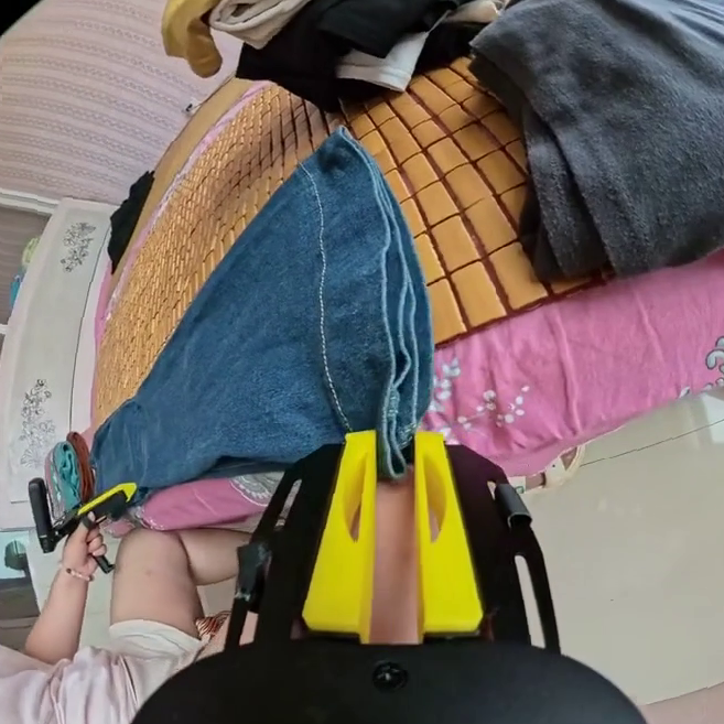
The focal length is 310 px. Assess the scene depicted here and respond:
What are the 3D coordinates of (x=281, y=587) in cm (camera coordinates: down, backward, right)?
(4.9, -5.6, -2.0)

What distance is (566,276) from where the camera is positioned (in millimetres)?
126

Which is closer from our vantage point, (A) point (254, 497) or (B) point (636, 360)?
(B) point (636, 360)

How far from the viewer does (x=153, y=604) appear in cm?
34.2

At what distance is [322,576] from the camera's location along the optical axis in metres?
0.059

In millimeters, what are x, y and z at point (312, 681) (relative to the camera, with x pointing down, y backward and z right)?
(51, -33, -10)

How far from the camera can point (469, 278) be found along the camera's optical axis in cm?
16.7

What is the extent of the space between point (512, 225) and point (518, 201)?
1.9 centimetres

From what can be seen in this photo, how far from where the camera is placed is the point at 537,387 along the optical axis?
147 millimetres

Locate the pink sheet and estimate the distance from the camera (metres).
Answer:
(633, 335), 0.117 metres

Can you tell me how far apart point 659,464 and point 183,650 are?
93.1 cm

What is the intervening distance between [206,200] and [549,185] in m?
0.592

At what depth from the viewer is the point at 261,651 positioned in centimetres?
3.8

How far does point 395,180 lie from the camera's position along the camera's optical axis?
224 millimetres

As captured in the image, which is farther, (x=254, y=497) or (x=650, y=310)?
(x=254, y=497)

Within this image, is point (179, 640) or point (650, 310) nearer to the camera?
point (650, 310)

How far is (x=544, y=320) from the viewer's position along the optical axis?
0.460 feet

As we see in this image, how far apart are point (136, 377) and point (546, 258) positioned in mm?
731
